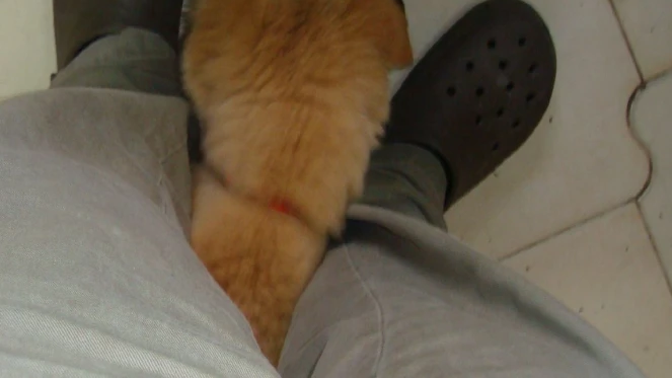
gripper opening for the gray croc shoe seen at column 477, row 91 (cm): 11.0
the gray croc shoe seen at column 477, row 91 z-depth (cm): 81.1
